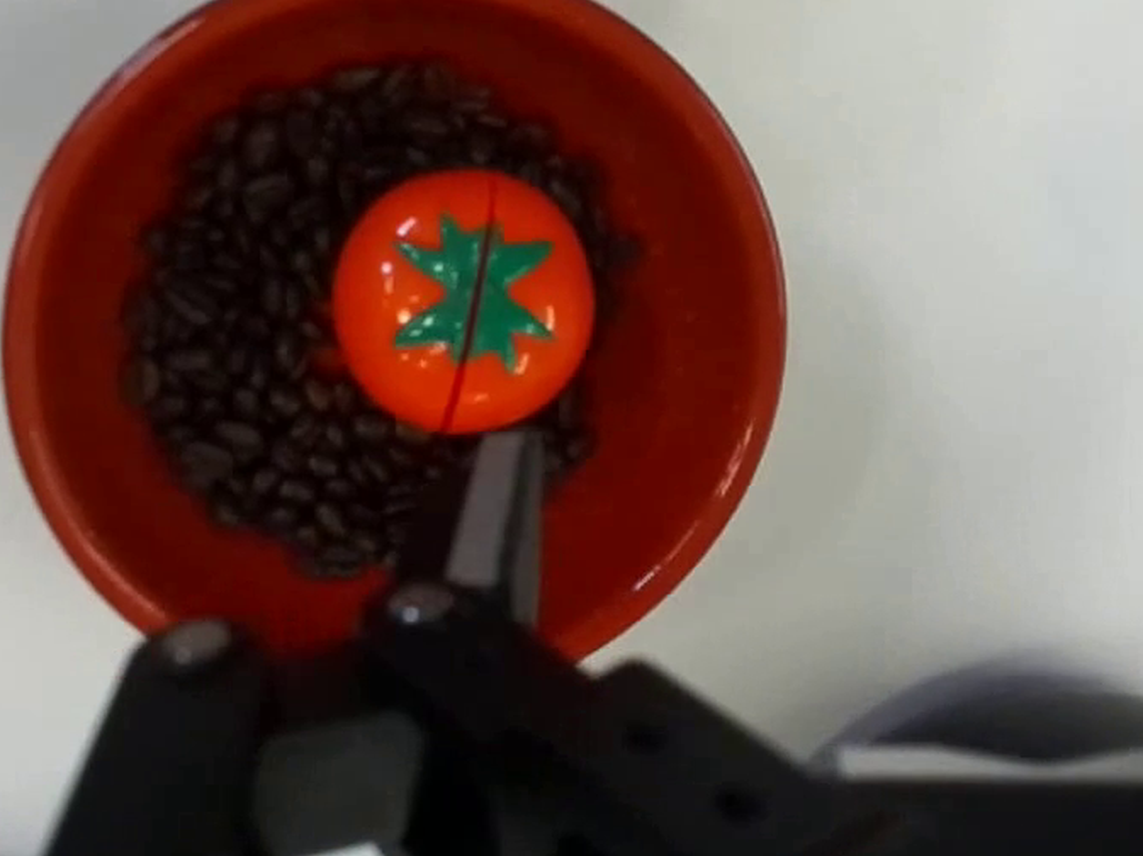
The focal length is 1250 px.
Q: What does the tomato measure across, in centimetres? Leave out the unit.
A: 5.4
